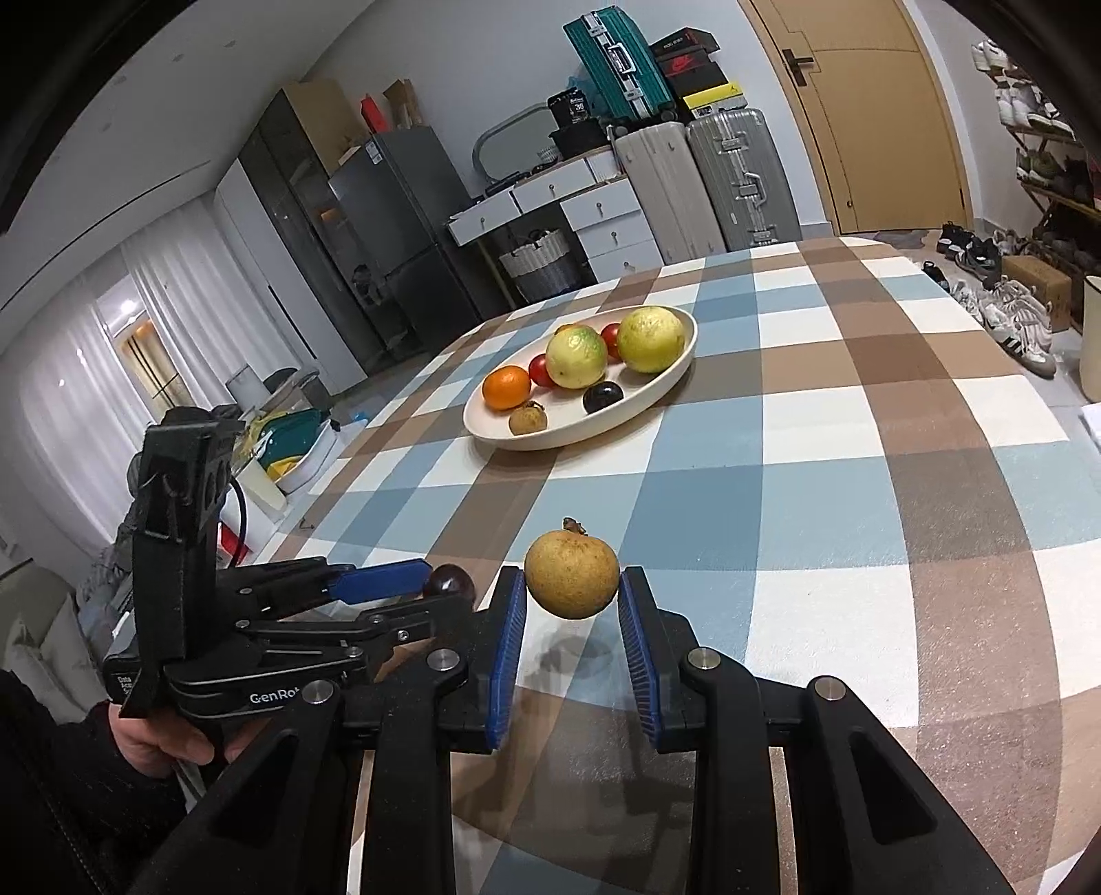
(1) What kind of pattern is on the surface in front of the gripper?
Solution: Blue, brown and white checks
(2) Would you say the round brown fruit seen at 572,575 or the checked tablecloth seen at 826,427 is farther from the camera?
Solution: the checked tablecloth
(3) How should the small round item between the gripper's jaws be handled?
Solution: Gently, without squeezing hard
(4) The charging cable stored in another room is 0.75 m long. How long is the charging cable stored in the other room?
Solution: The charging cable is 0.75 m long.
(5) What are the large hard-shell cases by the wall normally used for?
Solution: Carrying belongings when travelling
(6) Could a parallel gripper set to 3 inches close around the round brown fruit seen at 572,575? Return a boolean.
Solution: true
(7) Distance of the plate seen at 551,438 from the lens?
Solution: 10.2 inches
